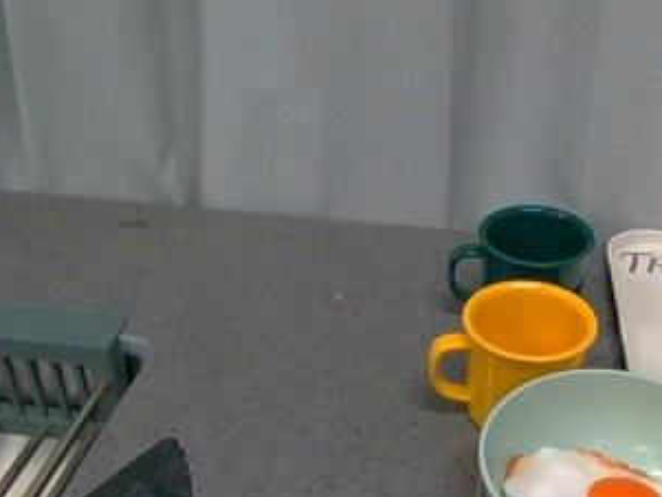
Question: please estimate depth for point (56, 58)
(in cm) Number only.
Answer: 71.4

Question: Compute the depth of point (166, 491) in camera coordinates. (in cm) Number only.
Answer: 9.3

Question: How far into the scene is point (113, 401), counting from the camera, in cm? Number only.
Answer: 60.6

Question: What is the Euclidean distance between point (166, 491) and point (56, 58), in cm? Number only.
Answer: 67.0

